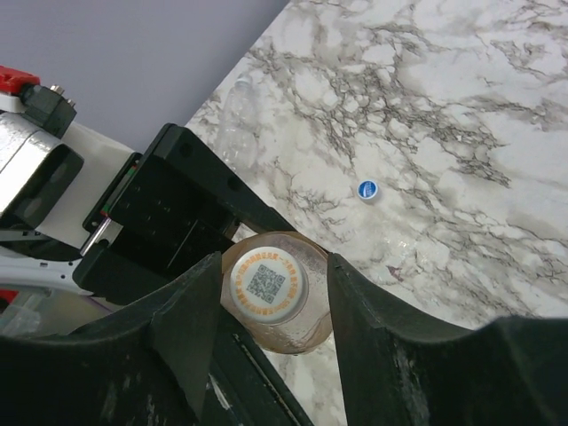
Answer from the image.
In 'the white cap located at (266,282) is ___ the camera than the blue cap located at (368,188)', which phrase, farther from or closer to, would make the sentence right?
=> closer to
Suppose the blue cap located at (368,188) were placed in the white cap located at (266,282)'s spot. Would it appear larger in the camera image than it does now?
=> yes
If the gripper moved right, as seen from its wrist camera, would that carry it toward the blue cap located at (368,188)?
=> yes
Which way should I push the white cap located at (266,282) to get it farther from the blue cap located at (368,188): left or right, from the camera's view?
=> left
